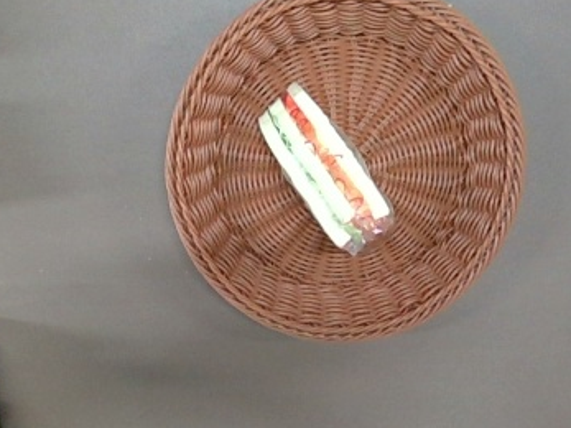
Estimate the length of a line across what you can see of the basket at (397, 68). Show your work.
Real size ≈ 29.1 cm
Opposite edges: (167, 158), (524, 158)
Size in the image = 524 - 167 = 357 px
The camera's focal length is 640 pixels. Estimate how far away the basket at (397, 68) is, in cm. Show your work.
Distance = focal length × real size / size in the image = 640 × 29.1 / 357 = 52.2 cm
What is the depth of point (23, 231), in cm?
59.2
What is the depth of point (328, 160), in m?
0.483
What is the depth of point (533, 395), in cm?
64.4
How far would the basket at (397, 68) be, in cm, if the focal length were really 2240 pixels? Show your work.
Distance = focal length × real size / size in the image = 2240 × 29.1 / 357 = 182.6 cm
